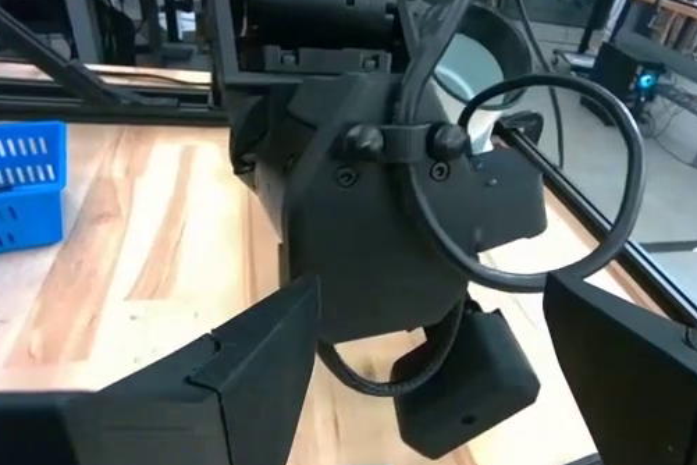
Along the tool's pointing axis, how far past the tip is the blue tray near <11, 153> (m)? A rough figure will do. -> The blue tray near <11, 153>: 0.28 m.
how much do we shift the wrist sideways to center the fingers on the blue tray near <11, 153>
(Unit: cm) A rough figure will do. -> I'd say 34 cm to the left.
